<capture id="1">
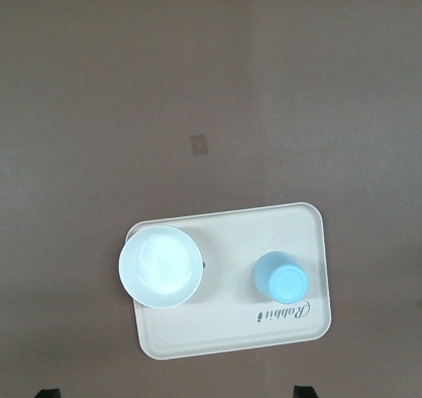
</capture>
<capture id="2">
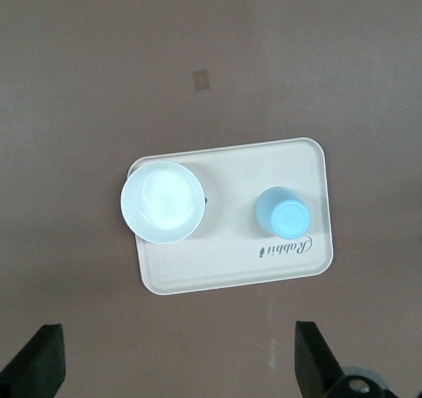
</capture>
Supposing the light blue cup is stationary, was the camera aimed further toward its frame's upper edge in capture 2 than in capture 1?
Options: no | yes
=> no
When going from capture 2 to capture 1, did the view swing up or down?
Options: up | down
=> up
